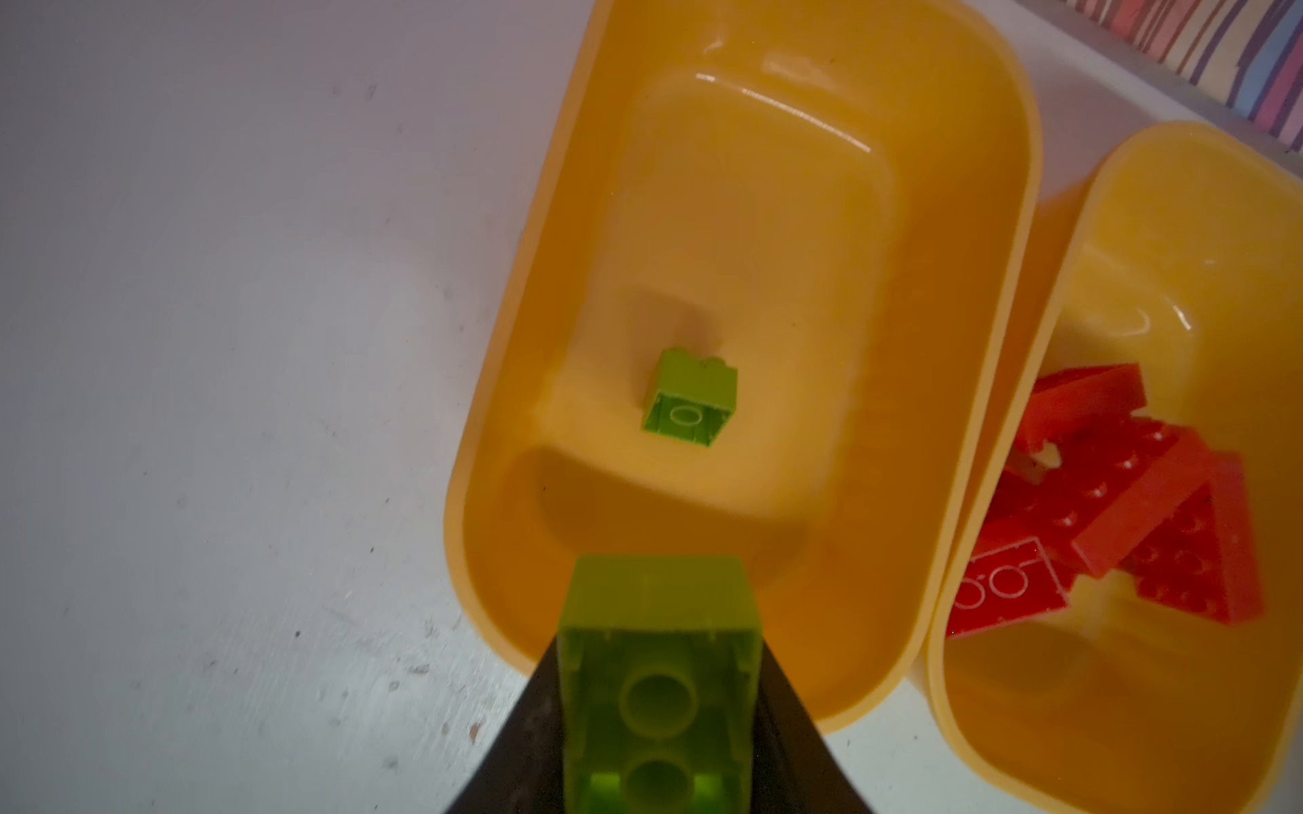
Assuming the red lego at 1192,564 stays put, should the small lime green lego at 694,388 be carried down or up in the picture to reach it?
down

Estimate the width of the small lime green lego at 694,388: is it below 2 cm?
nope

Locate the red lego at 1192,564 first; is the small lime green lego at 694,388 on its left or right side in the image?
left

